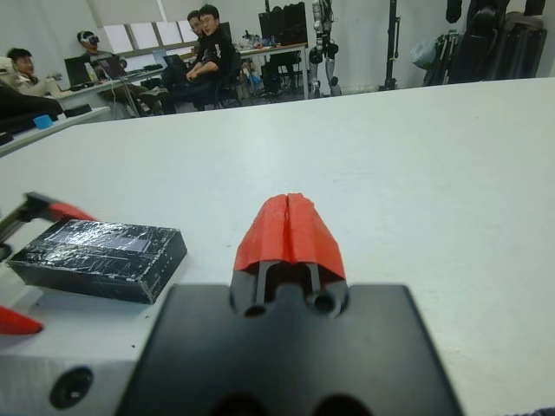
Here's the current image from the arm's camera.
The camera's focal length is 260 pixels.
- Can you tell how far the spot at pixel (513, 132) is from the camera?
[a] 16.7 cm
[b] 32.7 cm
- b
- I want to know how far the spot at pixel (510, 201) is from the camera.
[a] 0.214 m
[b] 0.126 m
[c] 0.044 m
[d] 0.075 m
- a
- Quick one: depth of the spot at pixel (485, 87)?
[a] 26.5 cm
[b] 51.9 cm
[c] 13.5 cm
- b
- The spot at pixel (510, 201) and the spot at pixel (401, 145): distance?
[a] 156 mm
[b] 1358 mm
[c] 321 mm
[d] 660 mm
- a
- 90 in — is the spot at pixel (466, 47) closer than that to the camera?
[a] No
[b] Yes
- b
